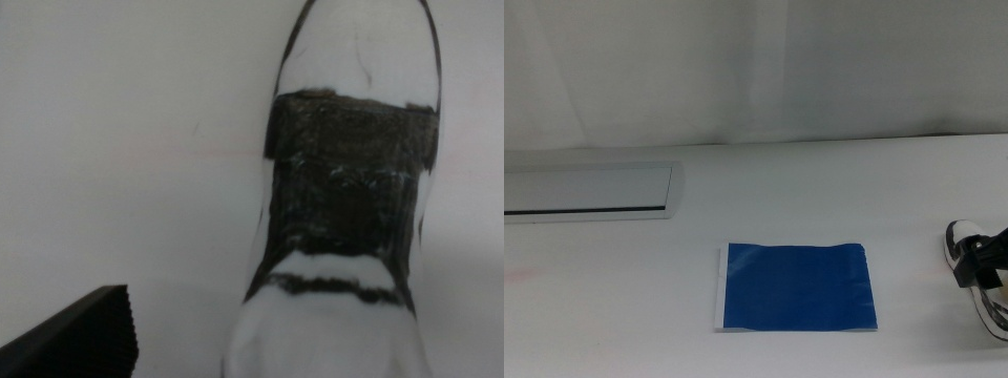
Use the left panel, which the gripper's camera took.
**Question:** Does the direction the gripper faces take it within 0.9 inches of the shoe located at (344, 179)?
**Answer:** no

